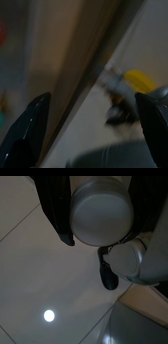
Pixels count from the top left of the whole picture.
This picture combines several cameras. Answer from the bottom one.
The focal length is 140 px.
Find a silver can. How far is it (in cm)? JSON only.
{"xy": [101, 210], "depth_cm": 7.6}
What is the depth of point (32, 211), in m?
0.626
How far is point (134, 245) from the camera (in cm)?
25.4
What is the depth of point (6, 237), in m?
0.612
